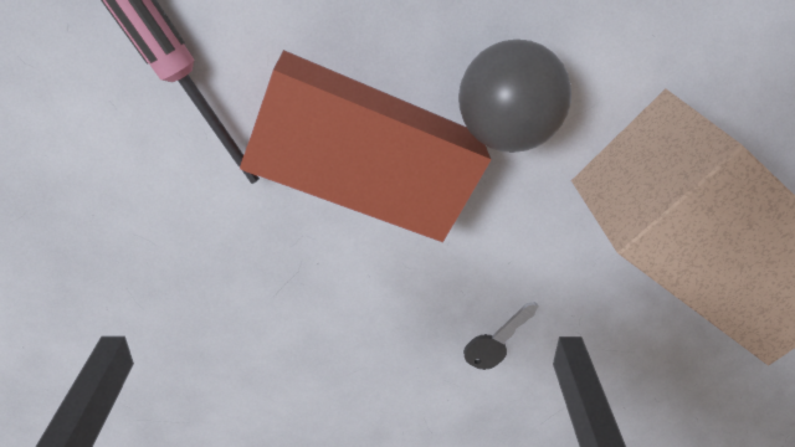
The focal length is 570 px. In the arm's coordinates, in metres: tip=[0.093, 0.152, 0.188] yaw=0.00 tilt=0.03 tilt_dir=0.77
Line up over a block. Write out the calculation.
Block: at (363, 149)
Spot straight below the gripper: (355, 170)
Offset right in the picture ≈ 0.003 m
Offset up in the picture ≈ 0.009 m
Picture right, in the arm's axes = (cos(yaw), sin(yaw)) = (cos(0.00), sin(0.00)) = (1.000, 0.000)
Picture up, in the arm's axes = (-sin(yaw), cos(yaw)) = (0.000, 1.000)
Move = offset right × picture right + offset up × picture up = 0.003 × (1.000, 0.000) + 0.009 × (0.000, 1.000) = (0.003, 0.009) m
New position = tip + move = (0.093, 0.152) + (0.003, 0.009) = (0.096, 0.161) m
Length of the move = √(0.003² + 0.009²) = 0.009 m
Lined up before moving (within 0.02 m)? 0.009 < 0.02, so yes
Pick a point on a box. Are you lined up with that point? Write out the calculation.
Box: at (699, 221)
Spot straight below the gripper: (355, 170)
Offset right in the picture ≈ 0.126 m
Offset up in the picture ≈ -0.005 m
Picture right, in the arm's axes = (cos(yaw), sin(yaw)) = (cos(0.00), sin(0.00)) = (1.000, 0.000)
Picture up, in the arm's axes = (-sin(yaw), cos(yaw)) = (0.000, 1.000)
Move = offset right × picture right + offset up × picture up = 0.126 × (1.000, 0.000) + (-0.005) × (0.000, 1.000) = (0.126, -0.005) m
New position = tip + move = (0.093, 0.152) + (0.126, -0.005) = (0.219, 0.147) m
Length of the move = √(0.126² + (-0.005)²) = 0.126 m
Lined up (within 0.02 m)? 0.126 ≥ 0.02, so no
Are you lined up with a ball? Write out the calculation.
Ball: at (514, 96)
Spot straight below the gripper: (355, 170)
Offset right in the picture ≈ 0.057 m
Offset up in the picture ≈ 0.035 m
Picture right, in the arm's axes = (cos(yaw), sin(yaw)) = (cos(0.00), sin(0.00)) = (1.000, 0.000)
Picture up, in the arm's axes = (-sin(yaw), cos(yaw)) = (0.000, 1.000)
Move = offset right × picture right + offset up × picture up = 0.057 × (1.000, 0.000) + 0.035 × (0.000, 1.000) = (0.057, 0.035) m
New position = tip + move = (0.093, 0.152) + (0.057, 0.035) = (0.150, 0.187) m
Length of the move = √(0.057² + 0.035²) = 0.067 m
Lined up (within 0.02 m)? 0.067 ≥ 0.02, so no
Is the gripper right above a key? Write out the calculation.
Key: at (495, 343)
Spot straight below the gripper: (355, 170)
Offset right in the picture ≈ 0.073 m
Offset up in the picture ≈ -0.118 m
Picture right, in the arm's axes = (cos(yaw), sin(yaw)) = (cos(0.00), sin(0.00)) = (1.000, 0.000)
Picture up, in the arm's axes = (-sin(yaw), cos(yaw)) = (0.000, 1.000)
Move = offset right × picture right + offset up × picture up = 0.073 × (1.000, 0.000) + (-0.118) × (0.000, 1.000) = (0.073, -0.118) m
New position = tip + move = (0.093, 0.152) + (0.073, -0.118) = (0.166, 0.034) m
Length of the move = √(0.073² + (-0.118)²) = 0.139 m
Lined up (within 0.02 m)? 0.139 ≥ 0.02, so no
